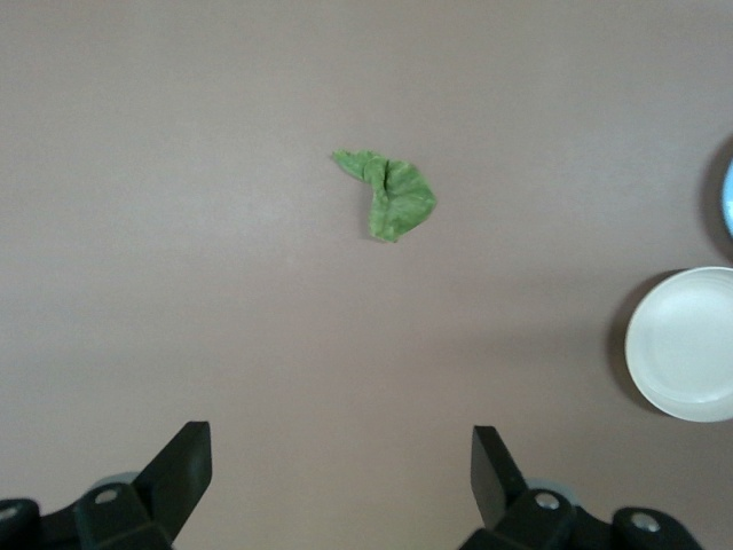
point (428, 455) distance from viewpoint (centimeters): 61.1
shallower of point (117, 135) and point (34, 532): point (34, 532)
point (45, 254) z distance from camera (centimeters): 61.2
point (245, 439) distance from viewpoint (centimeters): 62.4
